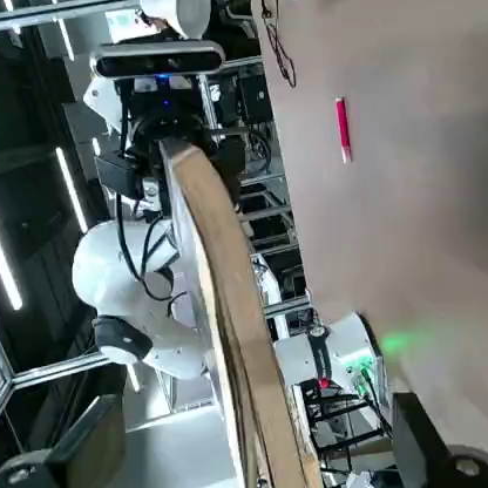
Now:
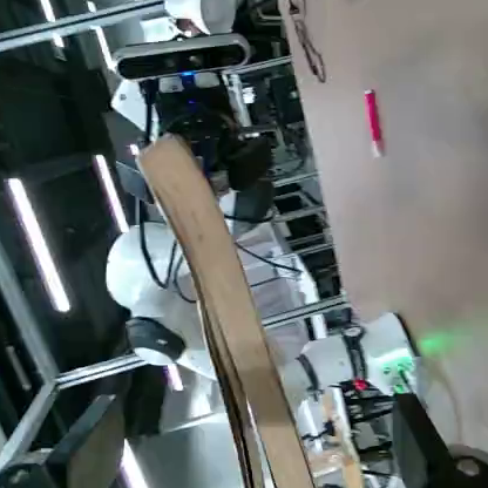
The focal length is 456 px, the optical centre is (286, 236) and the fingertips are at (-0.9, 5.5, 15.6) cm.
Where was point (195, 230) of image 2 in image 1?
[213, 228]
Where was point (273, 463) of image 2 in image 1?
[269, 448]
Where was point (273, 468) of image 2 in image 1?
[269, 452]
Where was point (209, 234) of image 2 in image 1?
[225, 231]
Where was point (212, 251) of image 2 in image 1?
[227, 248]
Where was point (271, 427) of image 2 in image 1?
[270, 415]
